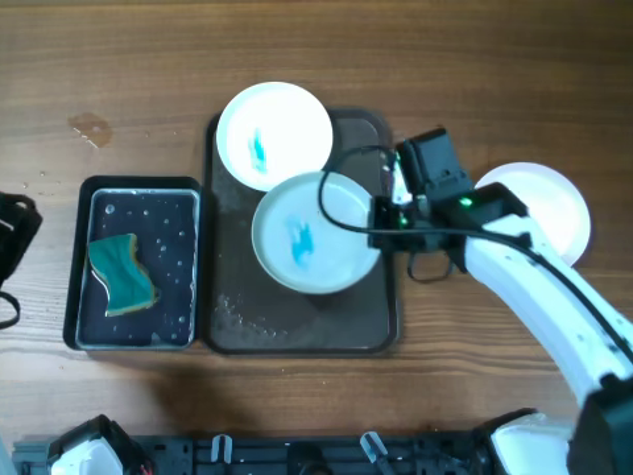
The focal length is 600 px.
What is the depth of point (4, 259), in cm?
59.4
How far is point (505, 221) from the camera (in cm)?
55.4
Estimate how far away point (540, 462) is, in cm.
58.8
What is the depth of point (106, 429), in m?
0.704
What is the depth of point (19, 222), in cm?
60.3
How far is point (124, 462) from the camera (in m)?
0.703
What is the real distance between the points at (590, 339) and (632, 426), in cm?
6.7
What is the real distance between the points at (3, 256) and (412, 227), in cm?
44.2
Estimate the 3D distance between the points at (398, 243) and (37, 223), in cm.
41.7
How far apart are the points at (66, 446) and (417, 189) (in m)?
0.488
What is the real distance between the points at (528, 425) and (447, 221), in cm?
24.3
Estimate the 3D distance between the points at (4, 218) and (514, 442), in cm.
57.5
